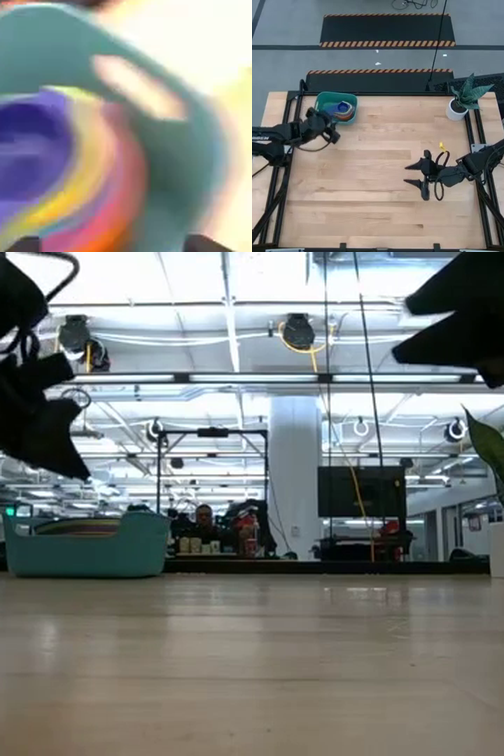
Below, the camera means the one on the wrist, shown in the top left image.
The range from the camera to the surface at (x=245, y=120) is 29.5 centimetres.
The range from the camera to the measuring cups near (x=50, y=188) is 20.4 centimetres.
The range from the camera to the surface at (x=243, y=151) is 28.0 centimetres.
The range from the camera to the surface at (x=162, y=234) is 25.0 centimetres.
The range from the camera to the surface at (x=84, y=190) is 20.3 centimetres.
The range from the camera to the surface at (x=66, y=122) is 22.1 centimetres.
